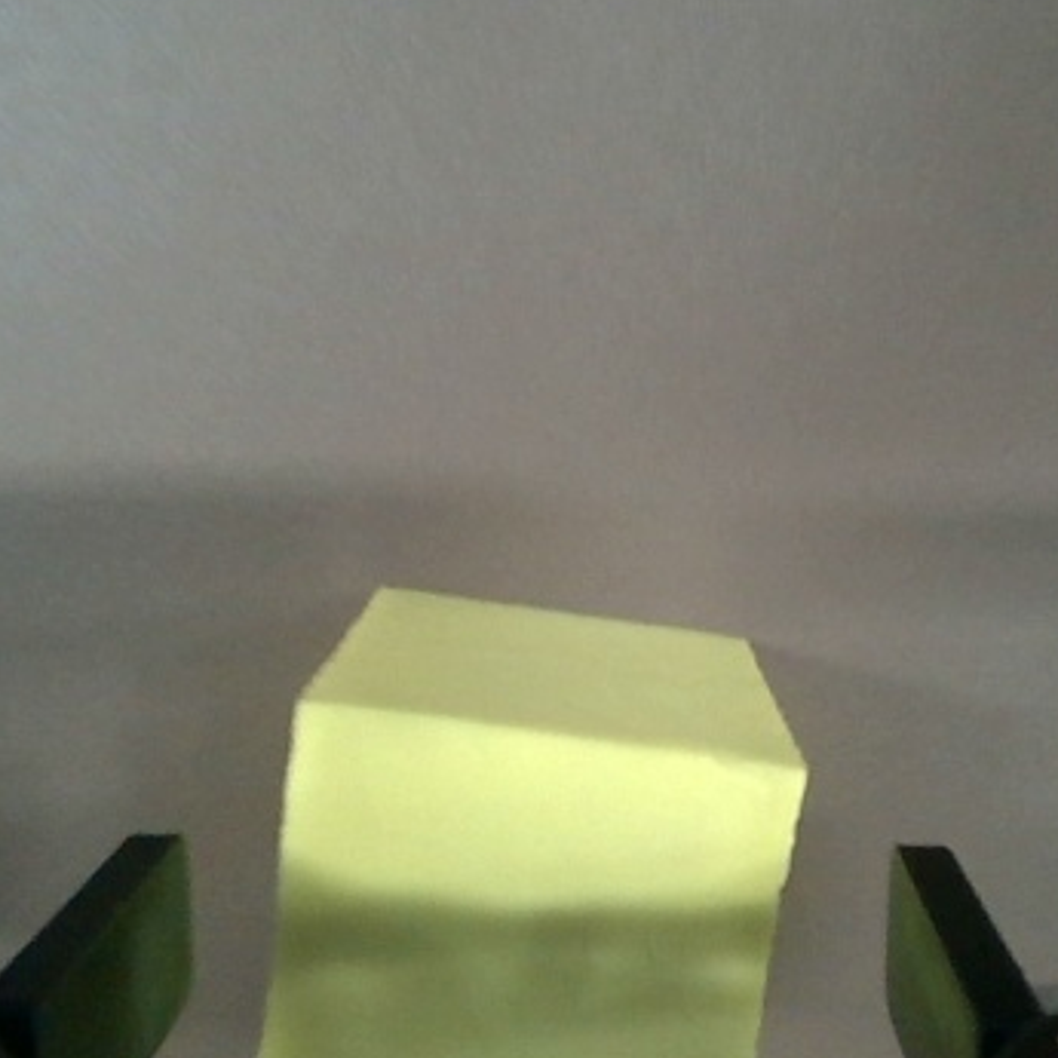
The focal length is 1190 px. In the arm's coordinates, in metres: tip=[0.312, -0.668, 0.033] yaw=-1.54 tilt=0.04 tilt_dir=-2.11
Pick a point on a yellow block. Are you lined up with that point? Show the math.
Yellow block: pixel (532, 887)
Where the gripper would land: (542, 903)
Gap right in the image ~ -0.001 m
Gap up in the image ~ 0.010 m
Image right, in the arm's axes = (cos(yaw), sin(yaw)) = (cos(-1.54), sin(-1.54)) = (0.031, -1.000)
Image up, in the arm's axes = (-sin(yaw), cos(yaw)) = (1.000, 0.031)
Move = gap right * image right + gap up * image up = -0.001 * (0.031, -1.000) + 0.010 * (1.000, 0.031) = (0.010, 0.001) m
New position = tip + move = (0.312, -0.668) + (0.010, 0.001) = (0.322, -0.667) m
Distance to move = sqrt(0.010**2 + 0.001**2) = 0.010 m
Lined up (within 0.02 m)? 0.010 < 0.02, so yes
